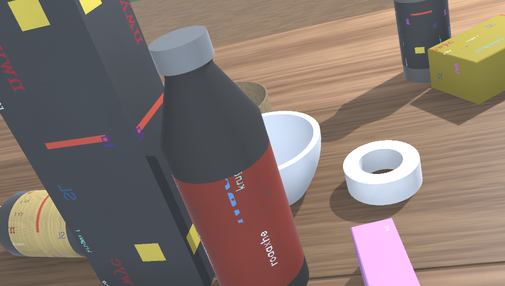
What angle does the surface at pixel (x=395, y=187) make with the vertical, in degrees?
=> around 0 degrees
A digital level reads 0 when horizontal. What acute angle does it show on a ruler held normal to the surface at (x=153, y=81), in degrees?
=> around 0 degrees
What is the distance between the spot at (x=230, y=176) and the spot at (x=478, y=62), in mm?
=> around 265 millimetres
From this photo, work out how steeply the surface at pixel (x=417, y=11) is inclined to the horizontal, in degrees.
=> around 90 degrees
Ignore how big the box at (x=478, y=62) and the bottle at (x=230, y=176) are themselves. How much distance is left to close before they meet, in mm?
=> around 215 millimetres
